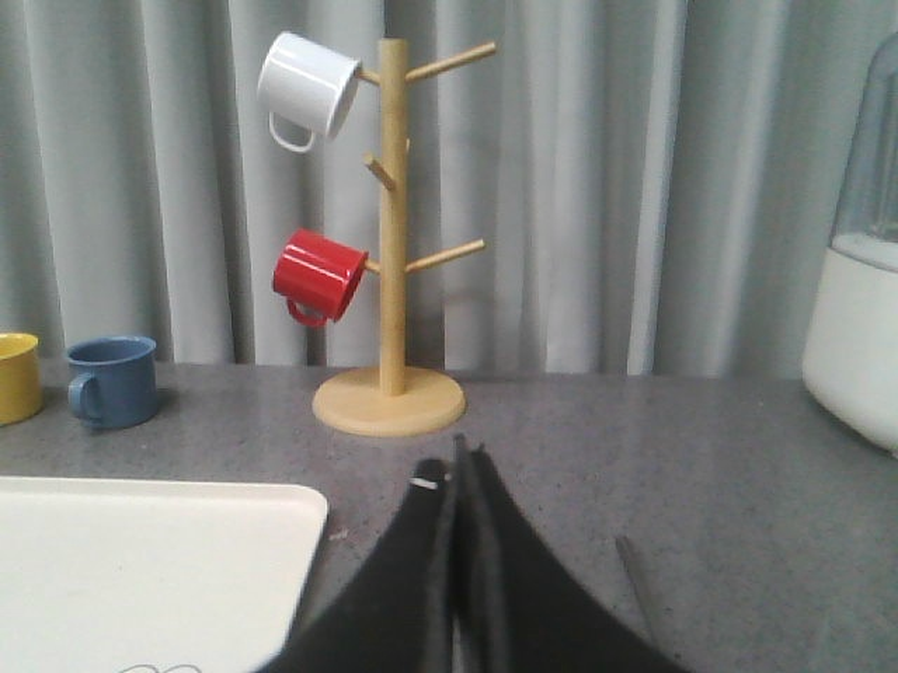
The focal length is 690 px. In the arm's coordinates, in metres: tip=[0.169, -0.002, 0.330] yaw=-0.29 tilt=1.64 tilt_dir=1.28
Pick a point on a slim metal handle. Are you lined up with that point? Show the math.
Slim metal handle: pixel (637, 579)
Spot straight below the gripper: below the image
Error right in the image ≈ 0.108 m
Error up in the image ≈ 0.275 m
Image right, in the arm's axes = (cos(yaw), sin(yaw)) = (cos(-0.29), sin(-0.29)) = (0.958, -0.286)
Image up, in the arm's axes = (-sin(yaw), cos(yaw)) = (0.286, 0.958)
Move = error right · image right + error up · image up = 0.108 · (0.958, -0.286) + 0.275 · (0.286, 0.958) = (0.182, 0.233) m
Goal = tip + move = (0.169, -0.002) + (0.182, 0.233) = (0.351, 0.231) m
Distance to move = √(0.182² + 0.233²) = 0.296 m
Lined up (within 0.02 m)? 0.296 ≥ 0.02, so no
